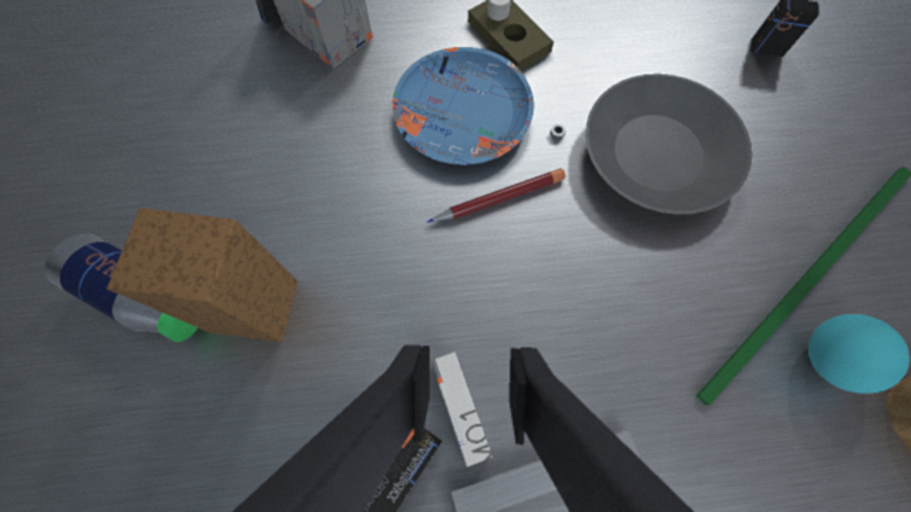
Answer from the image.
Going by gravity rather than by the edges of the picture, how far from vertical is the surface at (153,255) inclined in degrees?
90
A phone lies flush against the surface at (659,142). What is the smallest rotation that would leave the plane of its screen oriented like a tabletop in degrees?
0
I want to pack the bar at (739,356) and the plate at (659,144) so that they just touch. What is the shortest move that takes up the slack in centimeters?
8.7
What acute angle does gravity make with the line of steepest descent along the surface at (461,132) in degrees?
90
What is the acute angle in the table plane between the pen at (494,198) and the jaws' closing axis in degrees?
23
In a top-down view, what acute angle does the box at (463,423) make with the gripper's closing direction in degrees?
69
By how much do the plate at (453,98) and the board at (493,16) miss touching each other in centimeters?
0.5
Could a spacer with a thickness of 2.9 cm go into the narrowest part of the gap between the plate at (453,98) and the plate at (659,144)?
yes
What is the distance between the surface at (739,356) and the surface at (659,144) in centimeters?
19.6
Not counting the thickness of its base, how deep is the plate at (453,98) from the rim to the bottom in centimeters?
1.2
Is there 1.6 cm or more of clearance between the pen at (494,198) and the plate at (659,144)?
yes
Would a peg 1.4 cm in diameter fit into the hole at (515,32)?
yes
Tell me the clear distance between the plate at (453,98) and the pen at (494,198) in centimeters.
2.8
